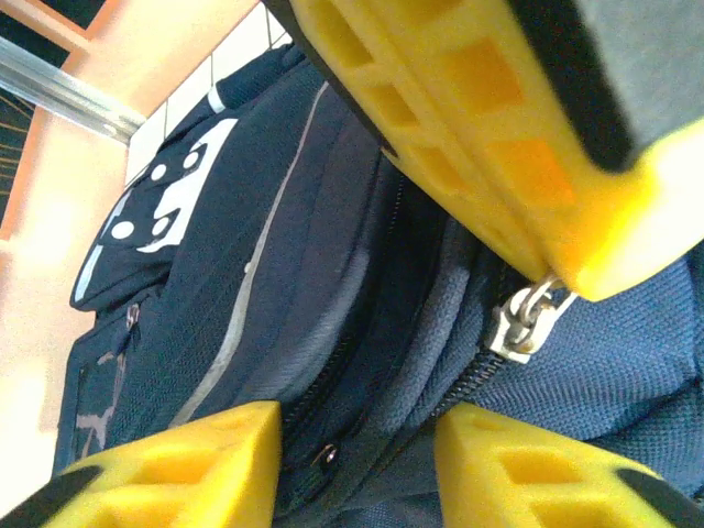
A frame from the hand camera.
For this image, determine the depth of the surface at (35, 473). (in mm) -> 424 millimetres
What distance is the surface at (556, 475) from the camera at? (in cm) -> 7.1 centimetres
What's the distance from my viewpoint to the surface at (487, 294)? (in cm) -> 8.5 centimetres
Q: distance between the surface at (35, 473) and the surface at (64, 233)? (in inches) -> 11.0 inches
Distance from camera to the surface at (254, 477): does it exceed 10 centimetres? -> no
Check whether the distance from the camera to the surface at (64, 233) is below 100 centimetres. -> yes
